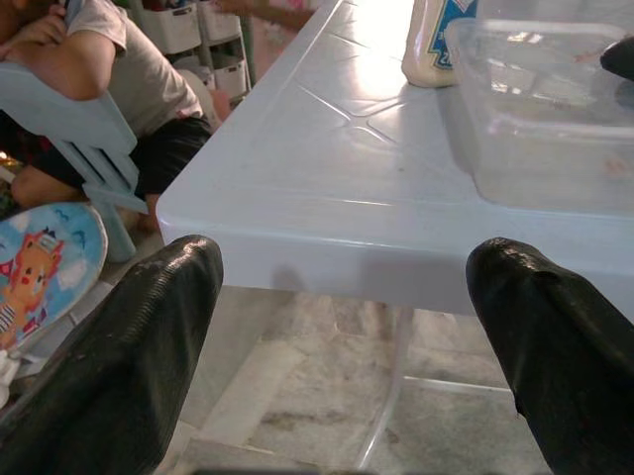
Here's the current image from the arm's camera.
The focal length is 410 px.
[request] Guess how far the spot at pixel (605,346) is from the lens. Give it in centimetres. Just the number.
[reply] 5.9
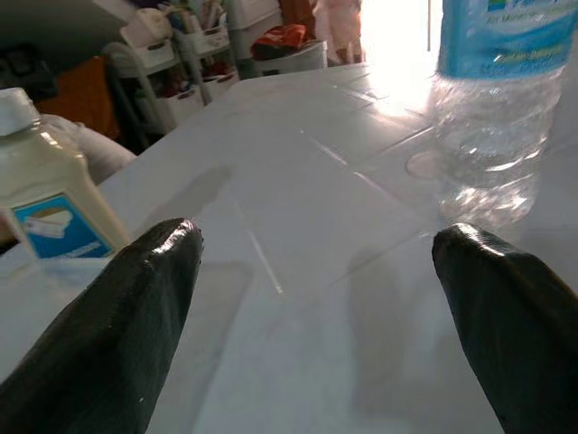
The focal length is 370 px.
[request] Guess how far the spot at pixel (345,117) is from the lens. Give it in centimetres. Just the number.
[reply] 44.8
